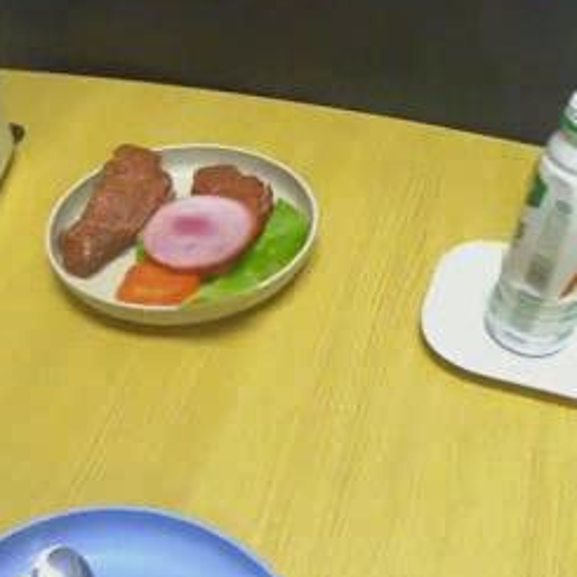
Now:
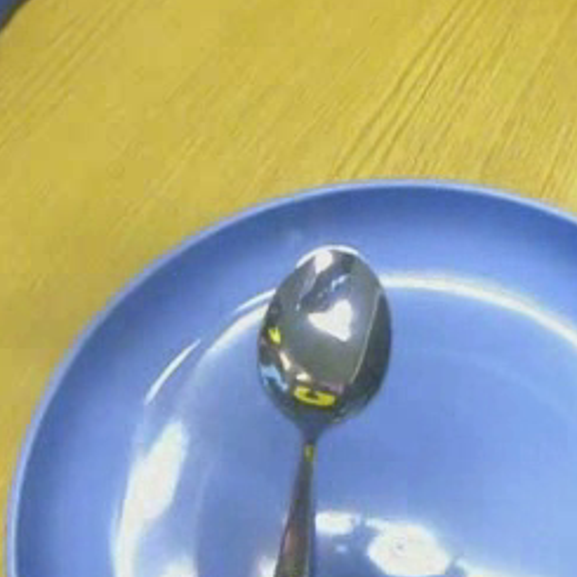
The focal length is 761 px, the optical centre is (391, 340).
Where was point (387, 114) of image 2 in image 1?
[87, 459]
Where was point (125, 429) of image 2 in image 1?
out of view
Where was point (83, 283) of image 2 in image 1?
out of view
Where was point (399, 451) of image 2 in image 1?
out of view
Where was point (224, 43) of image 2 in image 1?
out of view
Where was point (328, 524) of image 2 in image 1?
out of view
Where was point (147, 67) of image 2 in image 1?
out of view
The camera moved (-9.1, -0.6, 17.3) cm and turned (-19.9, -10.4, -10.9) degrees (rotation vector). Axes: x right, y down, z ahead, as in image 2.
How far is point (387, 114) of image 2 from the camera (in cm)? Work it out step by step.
Same point in image 1: (87, 459)
Lens distortion: too large to triangulate
Depth by eye ~ 24.0 cm
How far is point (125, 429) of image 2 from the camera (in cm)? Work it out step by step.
Same point in image 1: out of view, so can't triangulate
Depth by eye ~ 17.9 cm
